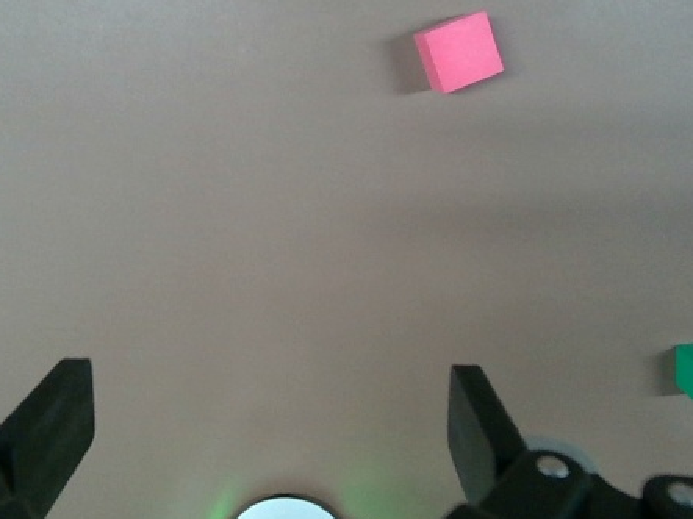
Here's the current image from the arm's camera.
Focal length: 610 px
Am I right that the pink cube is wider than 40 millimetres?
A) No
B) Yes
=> B)
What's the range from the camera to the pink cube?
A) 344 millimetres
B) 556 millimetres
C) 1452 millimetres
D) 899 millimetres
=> B)
